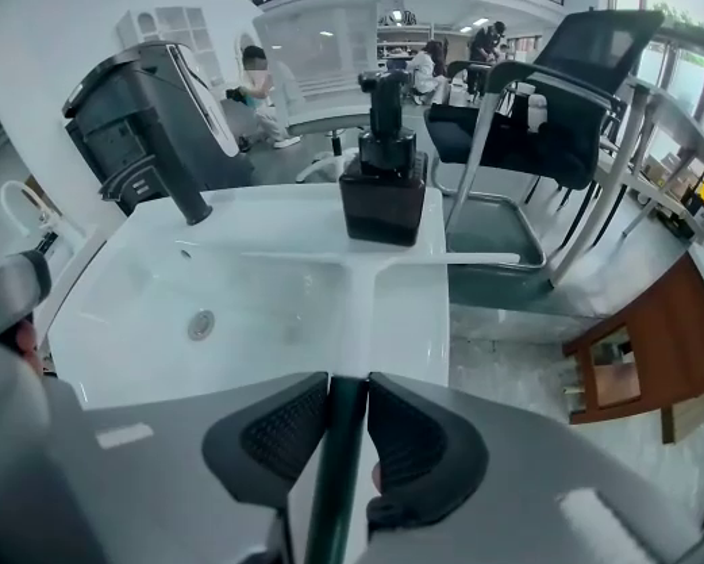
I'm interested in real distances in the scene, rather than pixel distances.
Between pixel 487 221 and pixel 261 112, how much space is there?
1779 millimetres

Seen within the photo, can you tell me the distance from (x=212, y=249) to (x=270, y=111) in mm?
1737

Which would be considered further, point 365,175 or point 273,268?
point 273,268

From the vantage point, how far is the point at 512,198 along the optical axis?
0.87 meters

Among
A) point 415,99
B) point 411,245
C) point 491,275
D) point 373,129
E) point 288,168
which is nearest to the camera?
point 373,129

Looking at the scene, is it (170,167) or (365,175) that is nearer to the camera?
(365,175)

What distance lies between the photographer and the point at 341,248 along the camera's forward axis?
7.42 inches

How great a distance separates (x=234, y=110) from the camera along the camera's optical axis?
62.64 inches

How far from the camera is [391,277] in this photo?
0.550 feet

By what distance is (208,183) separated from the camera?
846 millimetres

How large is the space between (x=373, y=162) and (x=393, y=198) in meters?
0.03

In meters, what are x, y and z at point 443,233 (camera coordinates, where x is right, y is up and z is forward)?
(0.088, 0.046, 0.183)

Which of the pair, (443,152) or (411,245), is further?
(443,152)

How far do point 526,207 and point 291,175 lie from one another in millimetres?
1422

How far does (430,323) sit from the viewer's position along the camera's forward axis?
14.4 centimetres

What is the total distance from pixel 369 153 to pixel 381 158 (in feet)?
0.04

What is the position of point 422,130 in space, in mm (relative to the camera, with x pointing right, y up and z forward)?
(665, 1406, 1577)

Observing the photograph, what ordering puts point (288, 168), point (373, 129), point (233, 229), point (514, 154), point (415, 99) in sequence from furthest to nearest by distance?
point (415, 99)
point (288, 168)
point (514, 154)
point (233, 229)
point (373, 129)

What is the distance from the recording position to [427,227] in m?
0.19

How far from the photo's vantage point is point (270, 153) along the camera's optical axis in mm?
1573

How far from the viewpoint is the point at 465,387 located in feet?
2.42

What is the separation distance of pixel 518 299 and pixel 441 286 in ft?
2.23

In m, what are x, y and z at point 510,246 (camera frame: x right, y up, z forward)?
(0.663, 0.142, 0.727)
